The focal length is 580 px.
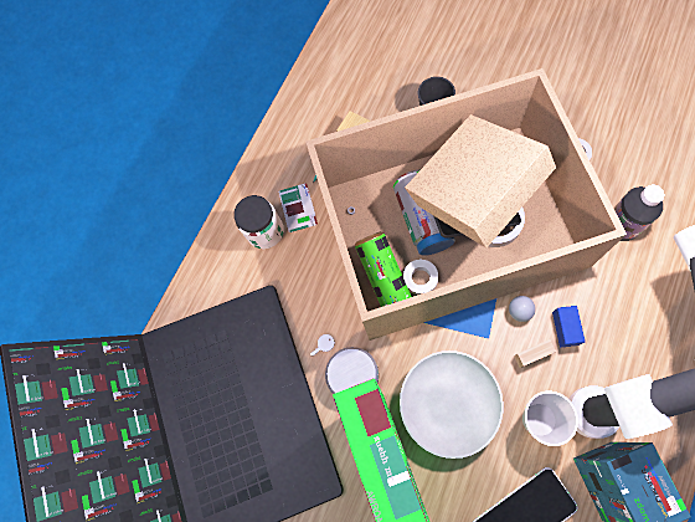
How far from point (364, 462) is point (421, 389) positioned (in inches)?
12.08

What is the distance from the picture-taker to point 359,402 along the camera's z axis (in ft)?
2.201

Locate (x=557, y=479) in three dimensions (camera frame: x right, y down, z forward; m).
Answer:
(0.319, 0.328, 0.884)

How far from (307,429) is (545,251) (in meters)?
0.496

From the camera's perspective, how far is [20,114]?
1925 millimetres

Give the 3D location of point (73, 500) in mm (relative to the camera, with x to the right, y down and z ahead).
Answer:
(-363, 317, 812)

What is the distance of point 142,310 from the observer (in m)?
1.692

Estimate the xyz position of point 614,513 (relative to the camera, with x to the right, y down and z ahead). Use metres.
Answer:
(0.364, 0.342, 0.793)

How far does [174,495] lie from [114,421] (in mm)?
145

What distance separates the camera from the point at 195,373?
0.980 metres

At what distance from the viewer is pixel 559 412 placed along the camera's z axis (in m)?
0.892

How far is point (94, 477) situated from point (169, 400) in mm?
160

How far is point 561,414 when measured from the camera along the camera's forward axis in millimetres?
885

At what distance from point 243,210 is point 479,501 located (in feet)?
1.922

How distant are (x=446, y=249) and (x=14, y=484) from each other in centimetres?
133.1

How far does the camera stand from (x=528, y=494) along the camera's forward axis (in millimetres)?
882

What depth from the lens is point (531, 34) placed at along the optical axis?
1.120 m

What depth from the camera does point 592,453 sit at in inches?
34.09

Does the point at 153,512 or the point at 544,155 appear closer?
the point at 544,155
